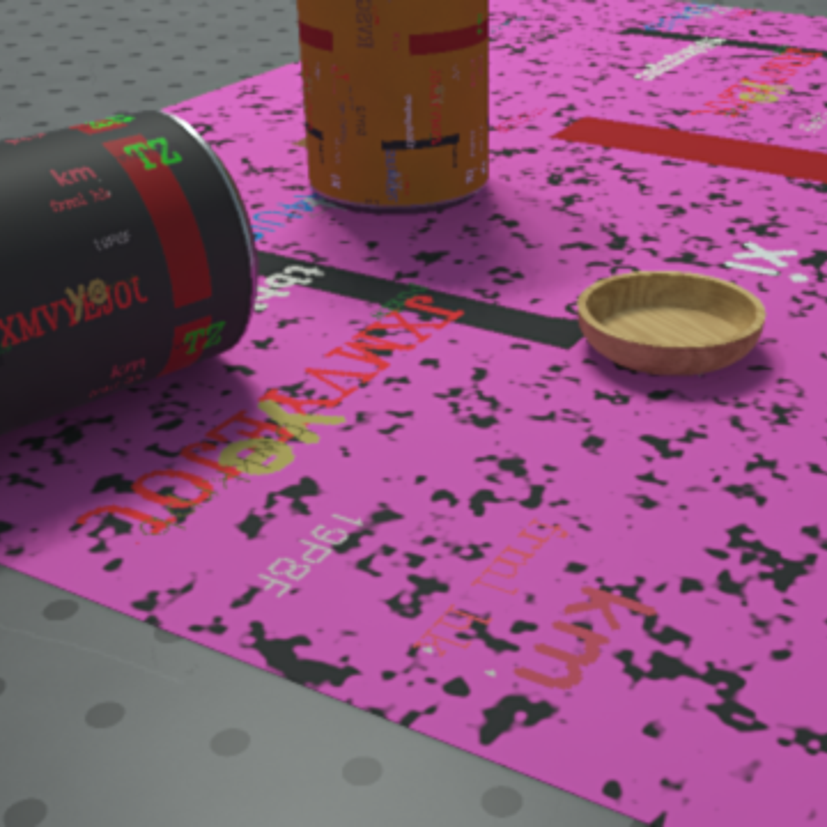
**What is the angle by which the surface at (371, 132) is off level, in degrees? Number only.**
90

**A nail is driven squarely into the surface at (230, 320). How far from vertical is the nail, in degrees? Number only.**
67

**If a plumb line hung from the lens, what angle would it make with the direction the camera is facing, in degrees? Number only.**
61

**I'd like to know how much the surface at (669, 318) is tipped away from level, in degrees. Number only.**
1

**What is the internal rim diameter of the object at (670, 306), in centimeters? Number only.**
4.6

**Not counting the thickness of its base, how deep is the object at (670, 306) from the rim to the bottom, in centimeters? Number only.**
0.9

